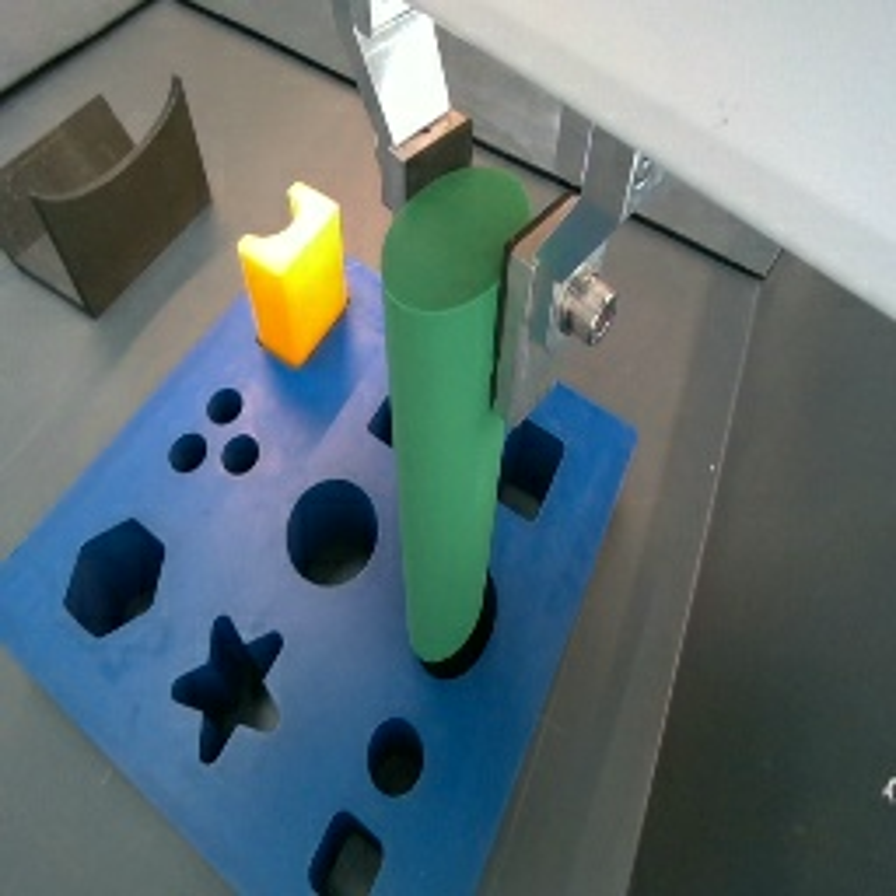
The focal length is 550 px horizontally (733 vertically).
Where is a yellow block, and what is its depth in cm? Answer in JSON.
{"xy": [295, 278], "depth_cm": 27.3}
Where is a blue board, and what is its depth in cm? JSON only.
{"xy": [215, 603], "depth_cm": 24.3}
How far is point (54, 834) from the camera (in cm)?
24.5
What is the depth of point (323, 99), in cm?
51.0
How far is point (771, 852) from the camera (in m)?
0.19
